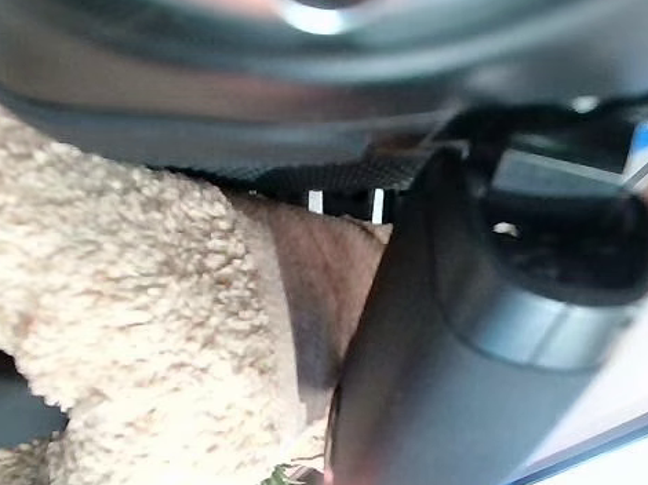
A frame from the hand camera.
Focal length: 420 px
The image puts the spot at pixel (x=565, y=298) at a depth of 0.047 m.
The spot at pixel (x=375, y=50) sits 0.049 m from the camera.
The image puts the spot at pixel (x=359, y=460) at a depth of 0.072 m.
The depth of the spot at pixel (x=434, y=269) is 0.054 m.
The spot at pixel (x=68, y=48) has a depth from the camera of 0.045 m.
The distance from the camera to the spot at pixel (x=73, y=116) is 0.054 m.
From the spot at pixel (x=565, y=298) to the spot at pixel (x=68, y=48) it is 0.060 m.
In camera coordinates, the spot at pixel (x=292, y=77) has a depth of 0.052 m.
